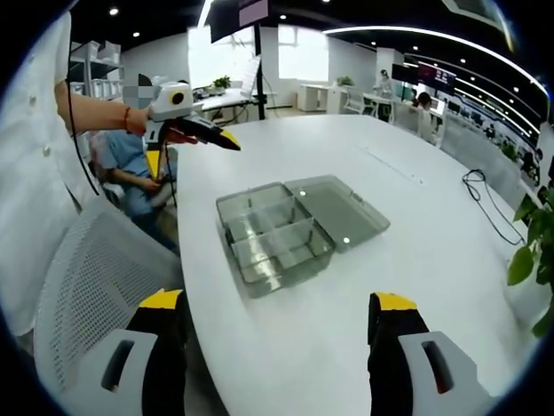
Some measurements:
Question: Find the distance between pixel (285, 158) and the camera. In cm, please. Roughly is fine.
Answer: 49

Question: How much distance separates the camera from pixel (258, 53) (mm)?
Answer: 738

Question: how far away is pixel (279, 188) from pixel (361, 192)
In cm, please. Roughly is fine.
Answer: 19

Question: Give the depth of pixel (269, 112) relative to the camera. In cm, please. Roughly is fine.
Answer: 413

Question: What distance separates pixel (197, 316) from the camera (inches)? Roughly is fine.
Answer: 7

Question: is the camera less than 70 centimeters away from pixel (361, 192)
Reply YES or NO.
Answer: YES

